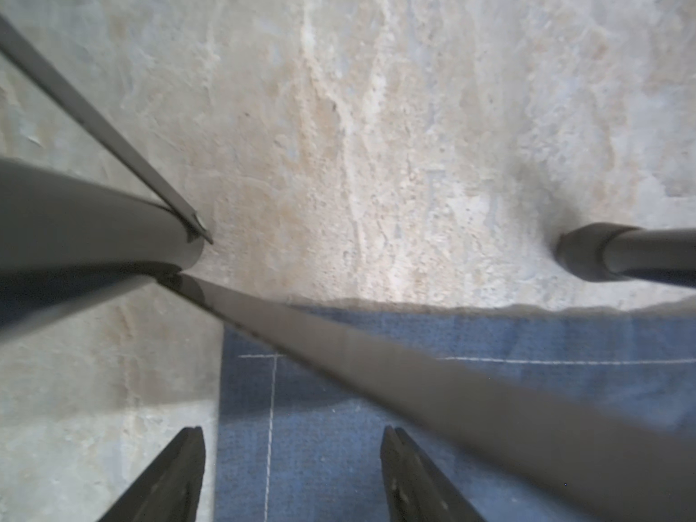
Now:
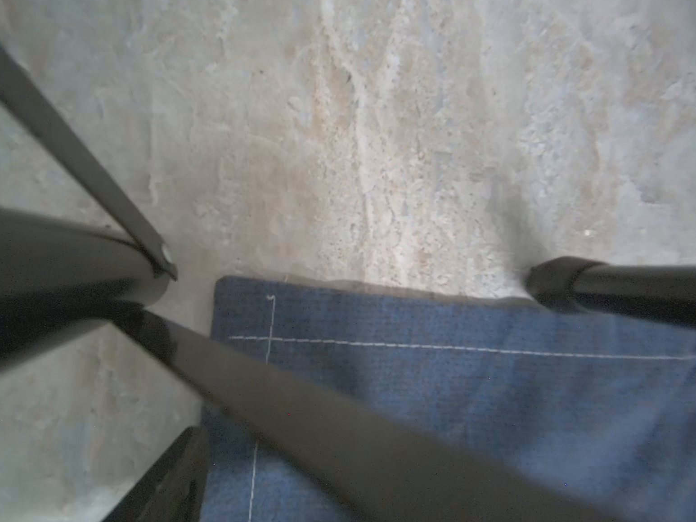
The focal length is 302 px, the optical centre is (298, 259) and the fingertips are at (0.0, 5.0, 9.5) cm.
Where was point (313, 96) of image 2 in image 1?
[299, 131]
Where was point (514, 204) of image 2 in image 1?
[515, 214]
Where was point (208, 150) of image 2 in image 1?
[203, 196]
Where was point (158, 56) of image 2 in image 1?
[149, 114]
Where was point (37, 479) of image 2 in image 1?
[88, 486]
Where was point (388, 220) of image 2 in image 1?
[380, 244]
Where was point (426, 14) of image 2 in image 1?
[412, 27]
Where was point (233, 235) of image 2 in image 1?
[232, 272]
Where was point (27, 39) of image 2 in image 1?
[36, 115]
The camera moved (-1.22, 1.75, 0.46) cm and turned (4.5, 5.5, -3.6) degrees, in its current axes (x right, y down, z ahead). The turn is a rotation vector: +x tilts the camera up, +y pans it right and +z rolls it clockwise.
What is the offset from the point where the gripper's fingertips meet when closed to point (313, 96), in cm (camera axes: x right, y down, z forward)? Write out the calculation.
Match in image 1: (299, 131)
Lens distortion: small
Without the rotation = (299, 131) rotated by (-4.5, -5.5, 3.6) degrees = (277, 157)
Disparity in y = 157 − 96 = 61 px
Pixels from centre = 157 − 259 = -102 px
Depth = (focal length × move down − pixels from centre × move ahead) / disparity = (302 × 1.75 − (-102) × 0.46) / 61 = (528.5 − (-46.92)) / 61 = 575.42 / 61 = 9.4 cm
Right of the camera ≈ 0.5 cm
Down from the camera ≈ -4.8 cm
Offset = (right, down, depth) − fingertips = (0.5, -4.8, 9.4) − (0.0, 5.0, 9.5) = (0.5, -9.8, -0.1) cm
Between the fingers? no
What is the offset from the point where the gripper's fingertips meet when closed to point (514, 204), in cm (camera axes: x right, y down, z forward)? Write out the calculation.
Match in image 1: (515, 214)
Lens distortion: small
Without the rotation = (515, 214) rotated by (-4.5, -5.5, 3.6) degrees = (474, 252)
Disparity in y = 252 − 204 = 48 px
Pixels from centre = 252 − 259 = -7 px
Depth = (focal length × move down − pixels from centre × move ahead) / disparity = (302 × 1.75 − (-7) × 0.46) / 48 = (528.5 − (-3.22)) / 48 = 531.72 / 48 = 11.1 cm
Right of the camera = (x − centre x) × depth / focal length = (514 − 298) × 11.1 / 302 = 7.9 cm
Down from the camera = (y − centre y) × depth / focal length = (204 − 259) × 11.1 / 302 = -2.0 cm
Offset = (right, down, depth) − fingertips = (7.9, -2.0, 11.1) − (0.0, 5.0, 9.5) = (7.9, -7.0, 1.6) cm
Between the fingers? no
